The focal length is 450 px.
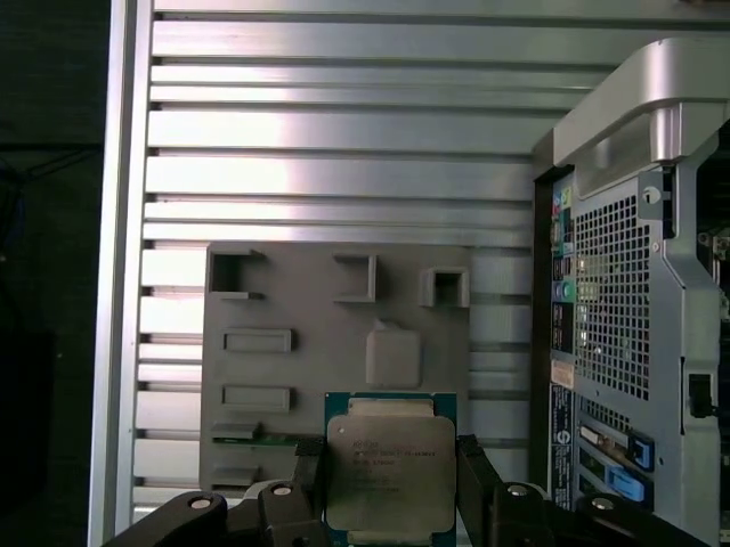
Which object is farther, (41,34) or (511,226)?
(41,34)

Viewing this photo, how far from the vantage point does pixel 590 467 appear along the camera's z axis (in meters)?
0.326

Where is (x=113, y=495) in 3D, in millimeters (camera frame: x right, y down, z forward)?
(-209, 182, 376)

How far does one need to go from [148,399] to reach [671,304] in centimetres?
37.7

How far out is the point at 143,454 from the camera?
0.377 m

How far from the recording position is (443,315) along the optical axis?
1.221 feet

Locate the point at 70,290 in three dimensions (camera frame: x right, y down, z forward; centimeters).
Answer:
(-81.0, 3.3, 124.1)

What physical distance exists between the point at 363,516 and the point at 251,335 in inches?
9.24

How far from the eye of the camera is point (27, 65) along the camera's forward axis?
4.185 feet

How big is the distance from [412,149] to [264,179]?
12.8 centimetres

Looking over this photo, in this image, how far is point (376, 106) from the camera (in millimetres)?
386

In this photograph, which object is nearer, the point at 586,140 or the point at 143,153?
the point at 586,140

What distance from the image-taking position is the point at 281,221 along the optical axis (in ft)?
1.261

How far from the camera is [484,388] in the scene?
375 mm

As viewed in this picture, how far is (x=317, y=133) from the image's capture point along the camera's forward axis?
15.18 inches

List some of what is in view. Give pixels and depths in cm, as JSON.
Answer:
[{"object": "cpu", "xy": [388, 472], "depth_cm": 14.9}, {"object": "grey tray", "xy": [309, 365], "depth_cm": 37.1}]

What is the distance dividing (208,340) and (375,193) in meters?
0.185

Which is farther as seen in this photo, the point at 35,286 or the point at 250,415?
the point at 35,286
